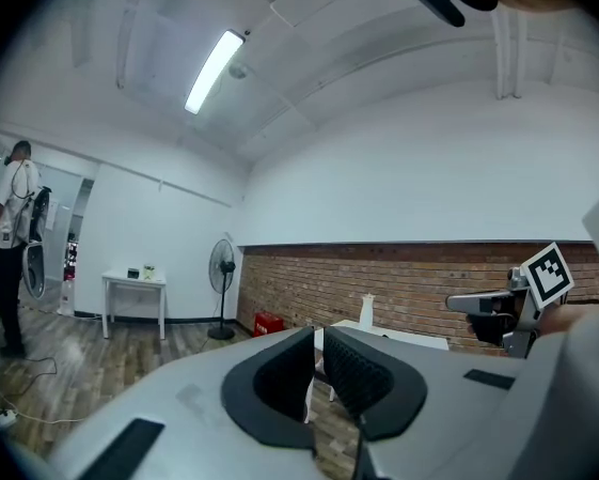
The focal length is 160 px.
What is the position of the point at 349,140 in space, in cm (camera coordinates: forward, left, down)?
(161.7, -54.2, -112.8)

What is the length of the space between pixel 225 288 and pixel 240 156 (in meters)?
2.49

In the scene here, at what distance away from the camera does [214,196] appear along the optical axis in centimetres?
263.6

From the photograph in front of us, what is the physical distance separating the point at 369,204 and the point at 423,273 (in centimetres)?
70.3

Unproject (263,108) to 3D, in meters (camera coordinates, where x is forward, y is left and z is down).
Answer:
(1.959, 0.549, -1.871)

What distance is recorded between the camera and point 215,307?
2.47 meters

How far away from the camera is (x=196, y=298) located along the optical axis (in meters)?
2.29

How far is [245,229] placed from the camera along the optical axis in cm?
269.9

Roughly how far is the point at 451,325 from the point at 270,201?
96.92 inches

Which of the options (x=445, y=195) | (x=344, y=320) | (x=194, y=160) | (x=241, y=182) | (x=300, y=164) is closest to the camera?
(x=445, y=195)

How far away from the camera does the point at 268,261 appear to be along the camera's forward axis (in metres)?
2.29

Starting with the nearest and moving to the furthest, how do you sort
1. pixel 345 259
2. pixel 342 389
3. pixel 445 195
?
1. pixel 342 389
2. pixel 445 195
3. pixel 345 259

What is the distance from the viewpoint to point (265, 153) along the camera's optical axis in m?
2.86

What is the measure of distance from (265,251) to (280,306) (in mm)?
852

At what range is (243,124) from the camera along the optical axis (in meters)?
2.28

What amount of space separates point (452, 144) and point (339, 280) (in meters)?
1.57

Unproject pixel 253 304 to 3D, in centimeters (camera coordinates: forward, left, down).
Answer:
(231.0, 70.4, 95.9)

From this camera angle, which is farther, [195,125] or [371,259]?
[195,125]

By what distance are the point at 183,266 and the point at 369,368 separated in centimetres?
283.5

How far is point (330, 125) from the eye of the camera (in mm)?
1901

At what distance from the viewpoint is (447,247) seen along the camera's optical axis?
90.7 cm

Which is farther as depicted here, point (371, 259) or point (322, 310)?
point (322, 310)

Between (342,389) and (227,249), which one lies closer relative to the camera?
(342,389)
